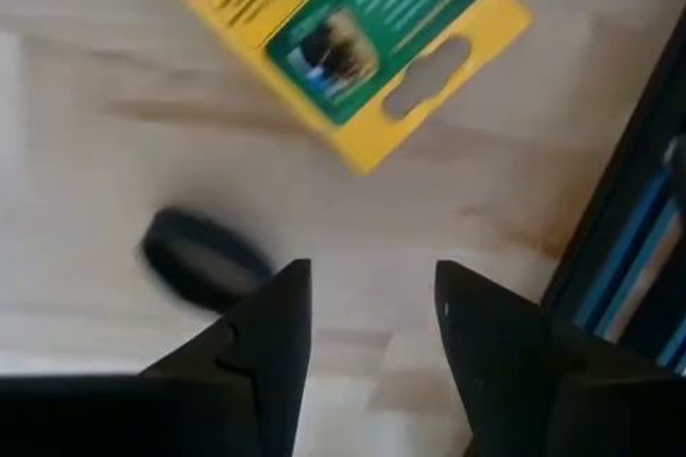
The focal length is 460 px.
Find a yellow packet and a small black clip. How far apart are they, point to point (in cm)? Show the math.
Yellow packet: pixel (338, 38), depth ≈ 13.2 cm
Small black clip: pixel (202, 255), depth ≈ 15.8 cm
Difference across the image ≈ 8.1 cm
Depth difference = 15.8 - 13.2 = 2.6 cm
Distance = √(difference across the image² + depth difference²) = √(8.1² + 2.6²) = 8.5 cm
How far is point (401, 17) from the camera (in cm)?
13.3
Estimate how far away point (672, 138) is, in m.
0.156
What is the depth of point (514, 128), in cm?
16.5
